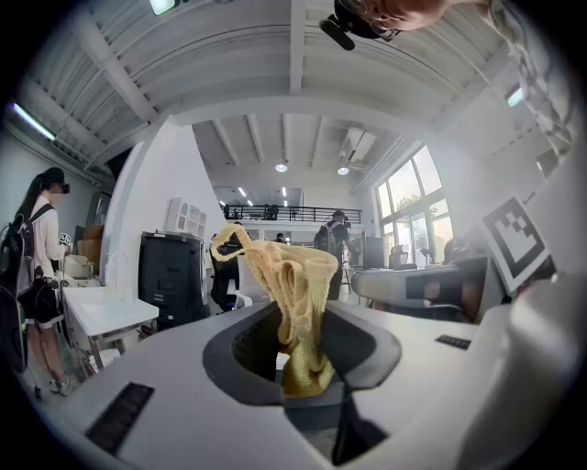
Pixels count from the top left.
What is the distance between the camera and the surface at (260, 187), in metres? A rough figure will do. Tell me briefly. Approximately 6.5 m.
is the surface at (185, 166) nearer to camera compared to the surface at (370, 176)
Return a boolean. True
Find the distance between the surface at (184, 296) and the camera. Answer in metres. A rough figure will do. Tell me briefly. That's 1.0 m.
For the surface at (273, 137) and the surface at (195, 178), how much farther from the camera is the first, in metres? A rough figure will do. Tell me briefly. Estimated 2.5 m.
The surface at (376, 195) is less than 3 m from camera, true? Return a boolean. False
